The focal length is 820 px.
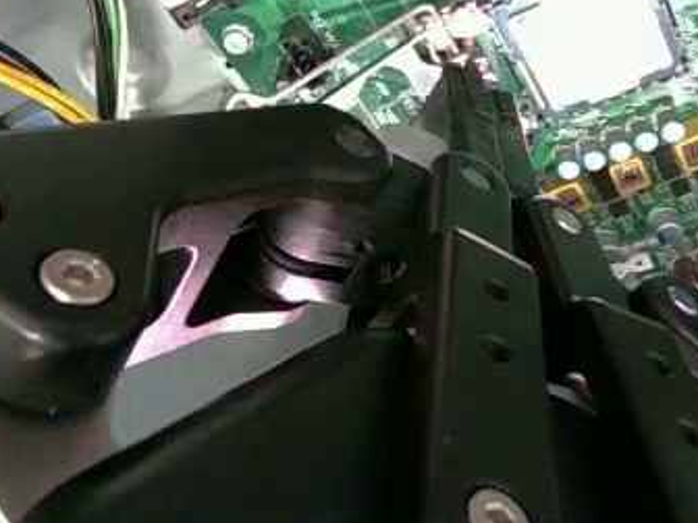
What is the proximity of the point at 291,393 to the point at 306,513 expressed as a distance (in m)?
0.013

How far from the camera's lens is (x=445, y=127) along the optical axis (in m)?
0.144

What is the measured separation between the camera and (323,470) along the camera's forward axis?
0.072 m

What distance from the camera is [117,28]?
0.671 ft

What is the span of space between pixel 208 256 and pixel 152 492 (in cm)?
4.2

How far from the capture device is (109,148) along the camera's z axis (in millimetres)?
90

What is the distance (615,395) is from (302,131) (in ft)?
0.168

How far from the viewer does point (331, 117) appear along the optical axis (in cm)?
11.5

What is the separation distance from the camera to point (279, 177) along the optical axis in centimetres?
10.0

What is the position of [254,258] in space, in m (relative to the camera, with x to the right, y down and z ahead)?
(-0.013, -0.001, 0.113)

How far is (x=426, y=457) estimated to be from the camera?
0.068 meters

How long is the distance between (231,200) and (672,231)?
17.6 centimetres

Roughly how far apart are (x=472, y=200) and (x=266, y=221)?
0.095 feet

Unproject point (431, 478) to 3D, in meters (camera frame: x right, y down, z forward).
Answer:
(0.007, 0.017, 0.067)

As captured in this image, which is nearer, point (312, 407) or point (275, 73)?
point (312, 407)

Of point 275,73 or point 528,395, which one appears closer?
point 528,395

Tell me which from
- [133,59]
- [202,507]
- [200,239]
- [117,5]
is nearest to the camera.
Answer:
[202,507]

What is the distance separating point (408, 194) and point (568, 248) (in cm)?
2.5

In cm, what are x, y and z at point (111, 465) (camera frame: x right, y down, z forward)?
(-1.8, 1.5, 6.6)

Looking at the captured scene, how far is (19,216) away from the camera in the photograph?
77 millimetres

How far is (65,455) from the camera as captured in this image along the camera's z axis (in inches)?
2.90

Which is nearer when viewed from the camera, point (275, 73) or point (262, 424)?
point (262, 424)

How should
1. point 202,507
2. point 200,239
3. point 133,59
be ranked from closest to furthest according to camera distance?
point 202,507 → point 200,239 → point 133,59
